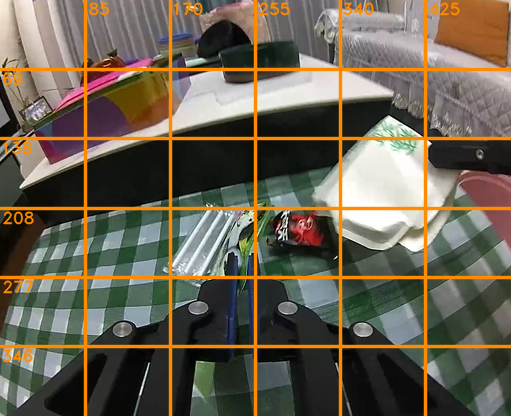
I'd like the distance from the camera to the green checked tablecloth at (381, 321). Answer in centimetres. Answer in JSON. {"result_cm": 16.6}
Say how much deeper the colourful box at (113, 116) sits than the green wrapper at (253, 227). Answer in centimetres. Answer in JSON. {"result_cm": 11.7}
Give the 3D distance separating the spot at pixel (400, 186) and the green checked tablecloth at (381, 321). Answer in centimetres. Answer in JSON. {"result_cm": 11.1}
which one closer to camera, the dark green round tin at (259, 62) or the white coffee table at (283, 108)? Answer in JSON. {"result": "white coffee table"}
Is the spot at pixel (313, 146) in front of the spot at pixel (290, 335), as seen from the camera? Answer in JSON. {"result": false}
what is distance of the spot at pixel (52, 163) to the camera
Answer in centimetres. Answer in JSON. {"result_cm": 28.6}
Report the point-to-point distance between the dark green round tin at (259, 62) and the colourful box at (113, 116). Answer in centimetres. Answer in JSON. {"result_cm": 23.6}
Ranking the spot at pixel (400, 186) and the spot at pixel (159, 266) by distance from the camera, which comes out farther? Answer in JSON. {"result": "spot at pixel (159, 266)"}
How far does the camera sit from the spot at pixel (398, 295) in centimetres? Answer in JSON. {"result_cm": 17.8}
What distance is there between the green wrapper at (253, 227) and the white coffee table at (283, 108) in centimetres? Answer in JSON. {"result_cm": 16.9}
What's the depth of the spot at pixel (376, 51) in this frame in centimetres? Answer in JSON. {"result_cm": 89.2}
